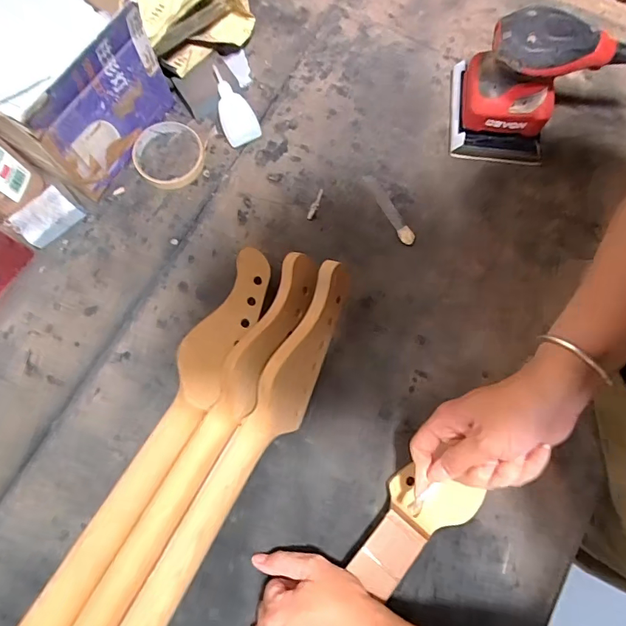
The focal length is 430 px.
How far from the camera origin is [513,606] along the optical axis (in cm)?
40.0

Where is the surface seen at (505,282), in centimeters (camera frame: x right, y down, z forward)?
(22.4, -3.6, 49.5)

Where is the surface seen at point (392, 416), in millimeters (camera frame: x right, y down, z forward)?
(85, 111, 458)

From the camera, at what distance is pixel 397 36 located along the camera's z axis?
57.4 centimetres

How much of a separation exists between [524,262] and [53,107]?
0.516 meters

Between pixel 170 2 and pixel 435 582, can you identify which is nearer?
pixel 435 582

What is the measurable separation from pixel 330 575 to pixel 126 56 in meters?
0.541

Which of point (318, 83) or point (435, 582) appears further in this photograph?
point (318, 83)

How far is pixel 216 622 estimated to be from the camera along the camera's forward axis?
1.328ft

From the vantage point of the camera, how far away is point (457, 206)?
519 mm

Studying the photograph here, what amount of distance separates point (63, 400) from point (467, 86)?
0.585 m

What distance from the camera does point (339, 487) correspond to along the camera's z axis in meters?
0.436

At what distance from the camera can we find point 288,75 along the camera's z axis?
0.550 meters

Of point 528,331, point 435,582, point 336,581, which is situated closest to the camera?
point 336,581

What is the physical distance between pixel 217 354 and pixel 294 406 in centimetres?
9.6

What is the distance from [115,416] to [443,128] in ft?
1.698

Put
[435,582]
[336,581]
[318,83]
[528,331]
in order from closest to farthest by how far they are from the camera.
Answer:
[336,581], [435,582], [528,331], [318,83]

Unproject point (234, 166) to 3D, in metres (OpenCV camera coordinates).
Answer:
(-0.096, -0.180, 0.524)

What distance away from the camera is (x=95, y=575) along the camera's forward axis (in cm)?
38.6

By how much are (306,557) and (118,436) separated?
8.88 inches

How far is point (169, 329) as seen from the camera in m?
0.475

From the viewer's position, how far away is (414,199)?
0.518m
